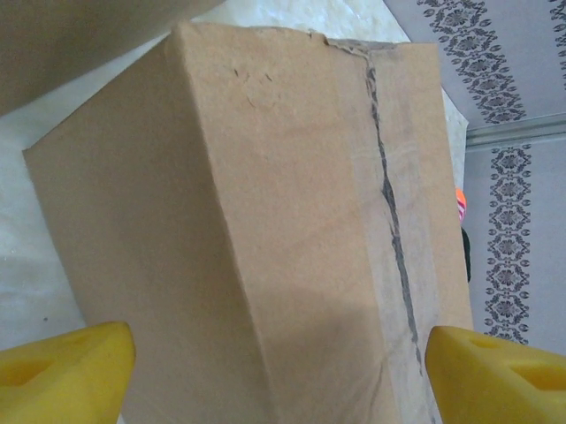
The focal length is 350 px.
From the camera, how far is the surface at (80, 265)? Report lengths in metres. About 0.161 m.
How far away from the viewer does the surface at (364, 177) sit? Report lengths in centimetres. Its depth is about 10.7 cm.
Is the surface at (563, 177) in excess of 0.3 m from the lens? yes
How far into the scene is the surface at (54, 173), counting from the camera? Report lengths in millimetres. It's about 146 mm away.
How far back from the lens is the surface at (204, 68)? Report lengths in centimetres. Close to 6.8 cm.
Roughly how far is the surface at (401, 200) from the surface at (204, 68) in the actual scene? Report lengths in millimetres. About 86 mm, straight-line.
